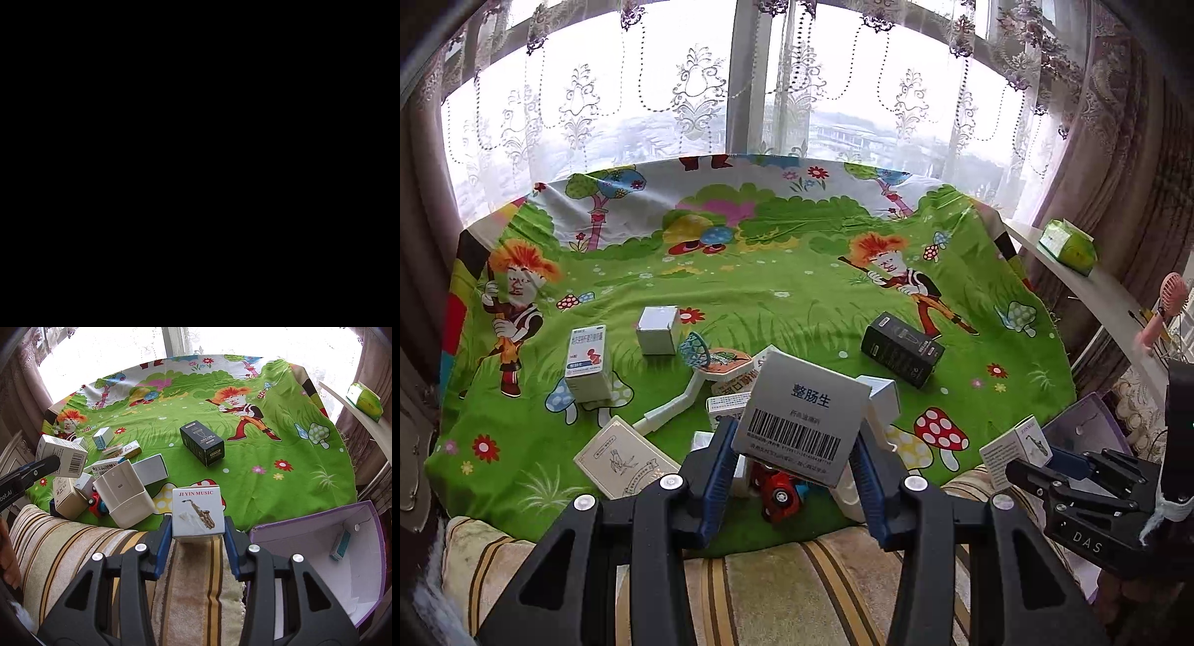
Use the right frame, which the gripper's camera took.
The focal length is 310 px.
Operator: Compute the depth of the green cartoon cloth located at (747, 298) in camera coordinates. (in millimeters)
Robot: 394 millimeters.
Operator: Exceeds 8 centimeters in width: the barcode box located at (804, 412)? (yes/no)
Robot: No.
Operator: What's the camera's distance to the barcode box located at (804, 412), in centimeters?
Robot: 10.0 centimeters.
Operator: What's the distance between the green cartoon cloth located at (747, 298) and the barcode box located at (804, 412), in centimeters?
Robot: 31.1 centimeters.
